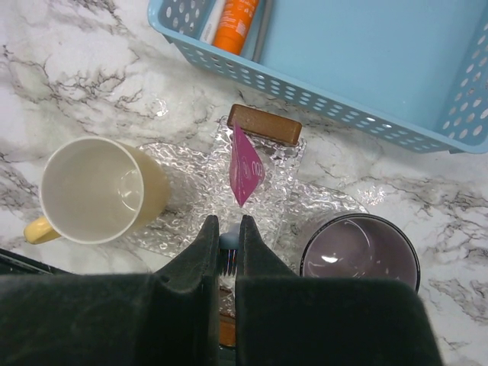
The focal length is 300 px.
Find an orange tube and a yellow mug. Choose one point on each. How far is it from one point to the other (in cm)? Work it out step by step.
Orange tube: pixel (238, 13), depth ~ 29.1 cm
Yellow mug: pixel (102, 190), depth ~ 28.7 cm
Difference across the image ~ 21.7 cm
Depth difference = 29.1 - 28.7 = 0.4 cm
Straight-line distance = sqrt(difference across the image**2 + depth difference**2) = sqrt(21.7**2 + 0.4**2) = 21.7 cm
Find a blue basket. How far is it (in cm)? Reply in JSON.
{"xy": [395, 70], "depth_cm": 30.7}
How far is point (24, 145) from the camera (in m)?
0.334
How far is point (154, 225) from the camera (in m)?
0.323
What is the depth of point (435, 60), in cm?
30.5
